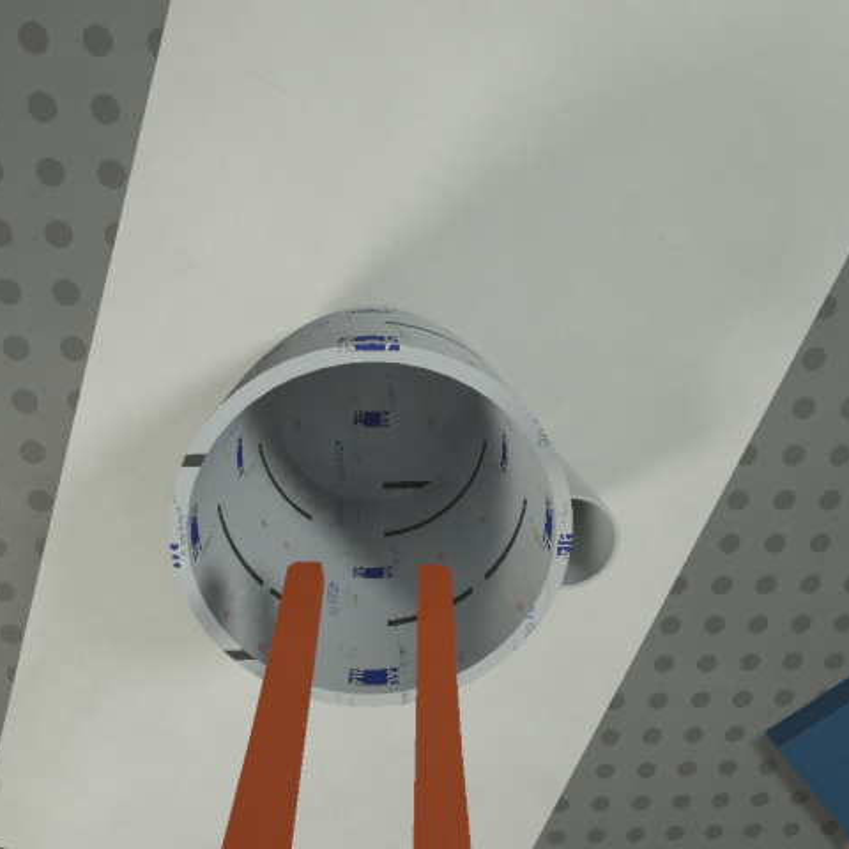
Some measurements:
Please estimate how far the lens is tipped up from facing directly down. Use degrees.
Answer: 18°
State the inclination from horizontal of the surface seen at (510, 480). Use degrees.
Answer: 87°
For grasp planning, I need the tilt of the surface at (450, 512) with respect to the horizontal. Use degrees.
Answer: 84°
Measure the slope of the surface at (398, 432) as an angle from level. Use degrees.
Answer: 0°
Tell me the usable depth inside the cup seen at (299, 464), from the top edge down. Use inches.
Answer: 4.1 inches
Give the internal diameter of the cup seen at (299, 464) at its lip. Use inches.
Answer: 3.4 inches
